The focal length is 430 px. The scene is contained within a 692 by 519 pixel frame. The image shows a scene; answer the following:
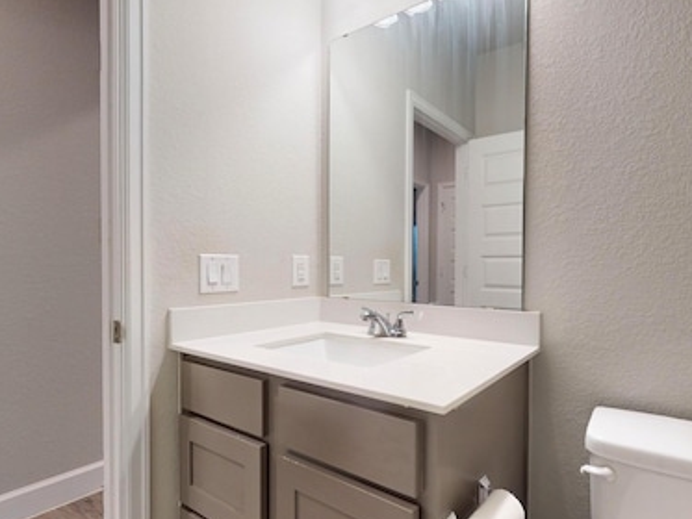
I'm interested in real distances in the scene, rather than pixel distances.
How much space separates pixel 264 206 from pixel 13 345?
4.16ft

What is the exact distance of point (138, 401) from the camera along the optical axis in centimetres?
137

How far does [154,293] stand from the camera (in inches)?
55.3

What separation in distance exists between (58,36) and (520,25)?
6.49ft

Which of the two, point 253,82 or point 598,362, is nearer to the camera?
point 598,362

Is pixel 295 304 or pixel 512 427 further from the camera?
pixel 295 304

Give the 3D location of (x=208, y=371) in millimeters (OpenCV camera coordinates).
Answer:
(-362, 320, 1330)

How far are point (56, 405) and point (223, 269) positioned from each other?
1.25m

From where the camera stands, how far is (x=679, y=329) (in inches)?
36.2

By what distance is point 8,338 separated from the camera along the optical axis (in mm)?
2109

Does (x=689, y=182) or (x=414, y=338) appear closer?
(x=689, y=182)

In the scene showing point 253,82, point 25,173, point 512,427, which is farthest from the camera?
point 25,173

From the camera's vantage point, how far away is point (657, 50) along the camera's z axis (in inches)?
38.0

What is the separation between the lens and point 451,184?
140 cm

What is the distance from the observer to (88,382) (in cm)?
232

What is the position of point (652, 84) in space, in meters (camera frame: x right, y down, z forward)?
(0.79, -0.46, 0.97)

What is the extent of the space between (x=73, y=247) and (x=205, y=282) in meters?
1.07

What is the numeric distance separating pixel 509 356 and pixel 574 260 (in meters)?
0.33

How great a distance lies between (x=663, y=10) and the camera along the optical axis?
37.8 inches

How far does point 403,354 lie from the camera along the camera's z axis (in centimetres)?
132

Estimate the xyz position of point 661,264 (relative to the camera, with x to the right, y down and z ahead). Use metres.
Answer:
(0.81, 0.01, 0.95)

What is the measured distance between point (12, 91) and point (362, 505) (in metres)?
2.13

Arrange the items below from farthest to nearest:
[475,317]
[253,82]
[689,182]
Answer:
[253,82] > [475,317] > [689,182]
